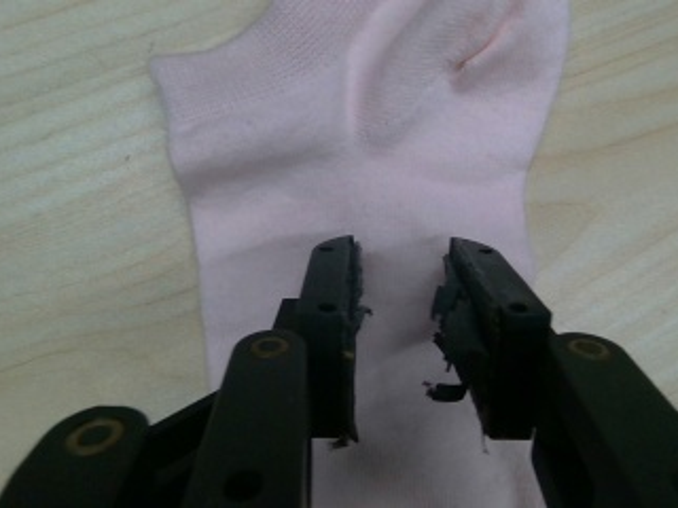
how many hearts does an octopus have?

Three

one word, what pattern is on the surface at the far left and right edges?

Woodgrain

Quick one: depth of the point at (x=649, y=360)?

Roughly 11.5 centimeters.

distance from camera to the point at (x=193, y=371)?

Roughly 11.1 centimeters from the viewpoint.

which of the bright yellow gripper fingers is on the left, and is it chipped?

Neither is yellow, both fingers are black

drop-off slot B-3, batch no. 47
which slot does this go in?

Slot B-3

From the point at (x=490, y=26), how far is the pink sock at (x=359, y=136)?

I get 4.0 centimeters.

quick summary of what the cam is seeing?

A black two-finger gripper with worn, ragged pads is held over a pale pink sock lying flat on a light wood surface.

